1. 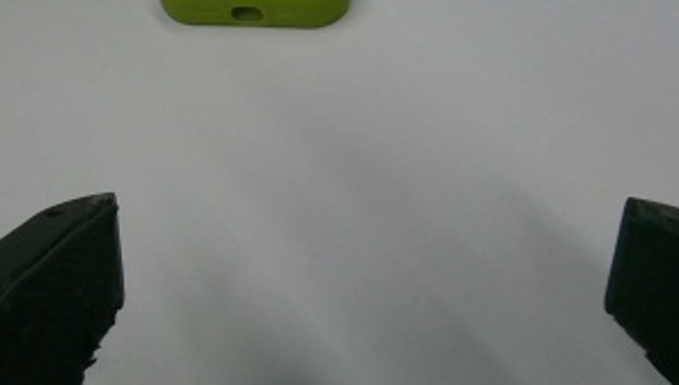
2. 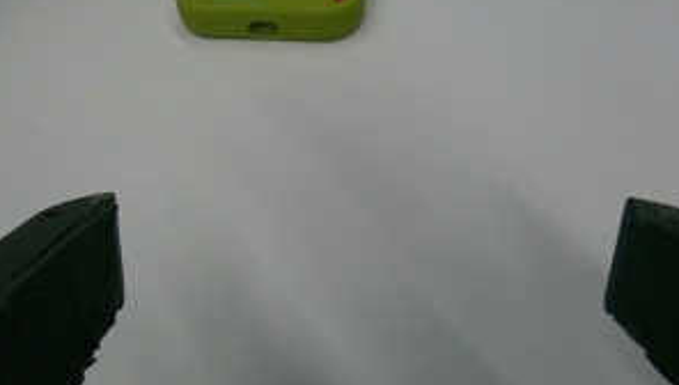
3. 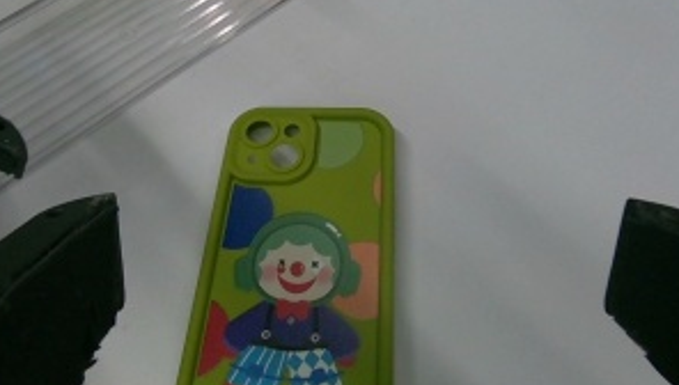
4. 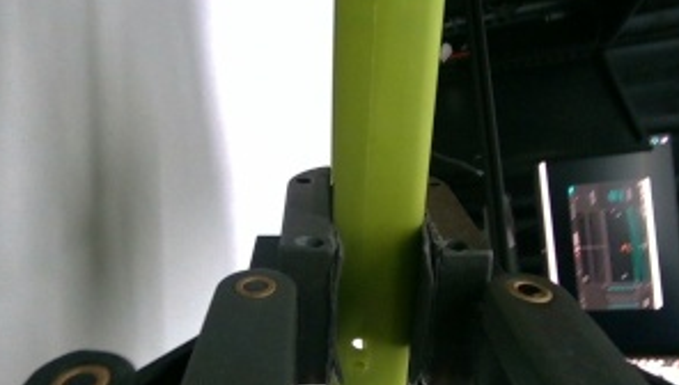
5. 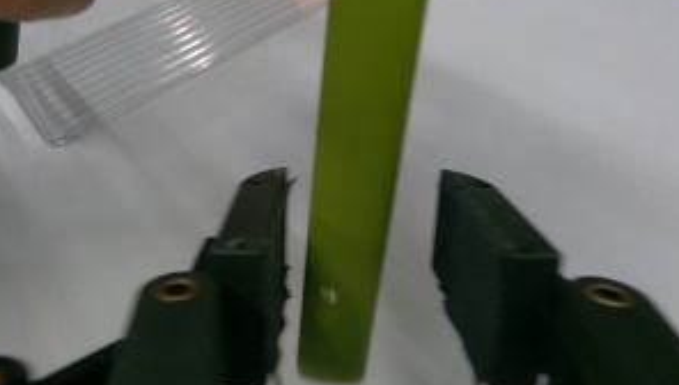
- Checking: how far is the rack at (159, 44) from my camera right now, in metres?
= 0.309
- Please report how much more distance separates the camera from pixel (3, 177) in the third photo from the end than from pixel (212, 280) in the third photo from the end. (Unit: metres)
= 0.039
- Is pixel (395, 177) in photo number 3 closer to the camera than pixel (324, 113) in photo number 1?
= Nope.
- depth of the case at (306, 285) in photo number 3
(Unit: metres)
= 0.190
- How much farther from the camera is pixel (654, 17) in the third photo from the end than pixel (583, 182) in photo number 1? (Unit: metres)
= 0.108
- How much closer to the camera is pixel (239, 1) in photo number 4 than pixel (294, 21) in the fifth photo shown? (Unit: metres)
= 0.092
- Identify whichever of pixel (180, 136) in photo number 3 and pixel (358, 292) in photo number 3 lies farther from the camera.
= pixel (180, 136) in photo number 3
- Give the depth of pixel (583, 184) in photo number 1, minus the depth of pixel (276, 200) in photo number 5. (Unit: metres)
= 0.057
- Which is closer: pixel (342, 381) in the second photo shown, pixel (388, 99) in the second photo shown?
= pixel (342, 381) in the second photo shown
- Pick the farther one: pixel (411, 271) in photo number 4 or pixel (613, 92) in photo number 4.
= pixel (613, 92) in photo number 4
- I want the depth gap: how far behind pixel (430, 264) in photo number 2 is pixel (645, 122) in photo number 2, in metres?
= 0.025
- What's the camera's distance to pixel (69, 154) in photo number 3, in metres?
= 0.237
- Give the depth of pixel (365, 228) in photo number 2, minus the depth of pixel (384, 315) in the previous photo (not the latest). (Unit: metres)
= 0.060
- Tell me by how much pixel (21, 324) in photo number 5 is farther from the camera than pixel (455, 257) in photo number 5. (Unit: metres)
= 0.093
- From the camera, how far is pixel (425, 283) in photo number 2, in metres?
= 0.140
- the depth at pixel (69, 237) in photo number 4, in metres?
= 0.125
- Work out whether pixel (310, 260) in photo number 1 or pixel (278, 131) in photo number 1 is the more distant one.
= pixel (278, 131) in photo number 1
